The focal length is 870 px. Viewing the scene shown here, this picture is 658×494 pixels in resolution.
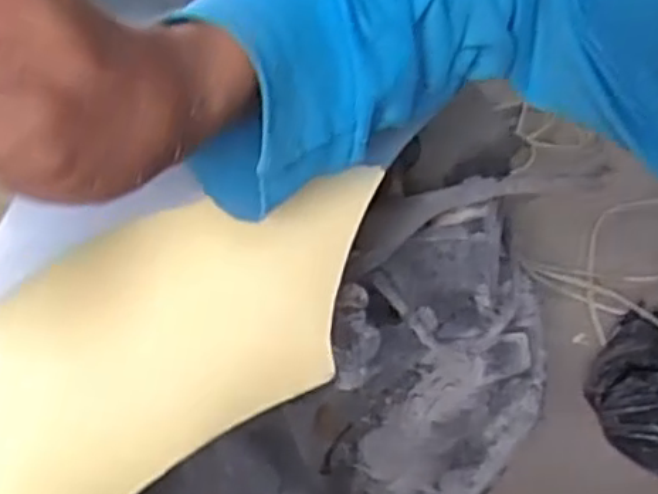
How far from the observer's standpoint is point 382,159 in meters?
0.396

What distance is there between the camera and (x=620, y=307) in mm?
1169

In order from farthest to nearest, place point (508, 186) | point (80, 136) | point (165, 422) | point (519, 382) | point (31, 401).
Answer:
point (519, 382) → point (508, 186) → point (165, 422) → point (31, 401) → point (80, 136)

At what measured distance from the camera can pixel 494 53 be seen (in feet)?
1.277

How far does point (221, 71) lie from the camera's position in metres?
0.279

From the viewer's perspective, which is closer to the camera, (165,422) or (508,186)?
(165,422)

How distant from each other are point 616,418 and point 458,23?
766 millimetres

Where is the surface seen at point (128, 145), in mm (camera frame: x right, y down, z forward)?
(-54, -27, 235)

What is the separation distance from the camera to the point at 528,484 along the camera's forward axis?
3.299 ft

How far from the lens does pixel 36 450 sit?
0.341 metres

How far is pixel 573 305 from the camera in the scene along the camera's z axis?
3.839ft

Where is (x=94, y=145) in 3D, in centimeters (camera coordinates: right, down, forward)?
(-6.0, -2.6, 22.5)

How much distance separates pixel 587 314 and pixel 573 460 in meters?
0.221

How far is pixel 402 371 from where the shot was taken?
84.7cm

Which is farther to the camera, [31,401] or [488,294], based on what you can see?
[488,294]

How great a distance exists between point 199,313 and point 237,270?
0.080 ft

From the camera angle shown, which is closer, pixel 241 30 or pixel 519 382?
pixel 241 30

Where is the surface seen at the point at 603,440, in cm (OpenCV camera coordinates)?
(33.7, 23.8, 105.3)

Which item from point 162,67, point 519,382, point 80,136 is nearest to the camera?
point 80,136

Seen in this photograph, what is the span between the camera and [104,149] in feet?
0.747

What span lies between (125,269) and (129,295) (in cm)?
1.2

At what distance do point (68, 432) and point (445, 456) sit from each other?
51.2 cm

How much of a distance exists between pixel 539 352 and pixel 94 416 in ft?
1.866
